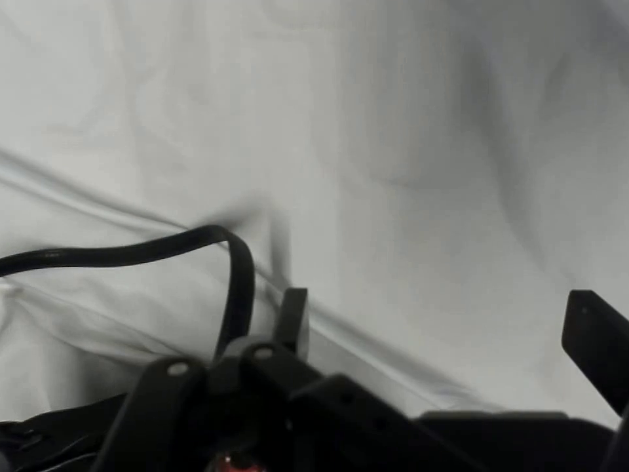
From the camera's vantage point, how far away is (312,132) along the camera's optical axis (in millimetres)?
296

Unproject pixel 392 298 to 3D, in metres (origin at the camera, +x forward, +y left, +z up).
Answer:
(0.327, -0.054, -0.043)

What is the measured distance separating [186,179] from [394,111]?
143 millimetres

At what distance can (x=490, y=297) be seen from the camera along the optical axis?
312 mm

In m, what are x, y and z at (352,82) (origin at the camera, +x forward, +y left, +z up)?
(0.281, -0.022, 0.089)

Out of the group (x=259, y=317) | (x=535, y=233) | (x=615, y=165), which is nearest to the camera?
(x=615, y=165)

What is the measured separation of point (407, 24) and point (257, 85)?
9.4cm

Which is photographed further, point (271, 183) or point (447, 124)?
point (271, 183)

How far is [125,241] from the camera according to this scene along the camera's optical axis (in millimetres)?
350

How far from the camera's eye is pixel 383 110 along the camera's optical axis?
0.926 ft

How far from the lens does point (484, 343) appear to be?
12.79 inches

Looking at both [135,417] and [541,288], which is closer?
[135,417]

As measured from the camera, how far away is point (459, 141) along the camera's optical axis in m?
0.28

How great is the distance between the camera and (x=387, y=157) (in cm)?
29.2

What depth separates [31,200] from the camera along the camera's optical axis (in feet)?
1.16

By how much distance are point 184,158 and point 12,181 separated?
128 millimetres

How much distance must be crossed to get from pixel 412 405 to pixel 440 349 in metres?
0.05

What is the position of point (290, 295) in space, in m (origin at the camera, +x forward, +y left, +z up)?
(0.149, 0.007, -0.019)

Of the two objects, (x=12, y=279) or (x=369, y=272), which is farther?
(x=12, y=279)

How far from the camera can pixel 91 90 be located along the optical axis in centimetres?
31.4

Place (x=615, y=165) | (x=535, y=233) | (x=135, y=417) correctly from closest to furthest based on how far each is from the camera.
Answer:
(x=135, y=417) → (x=615, y=165) → (x=535, y=233)

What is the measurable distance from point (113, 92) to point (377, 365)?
0.25m

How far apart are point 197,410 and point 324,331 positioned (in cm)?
24.4
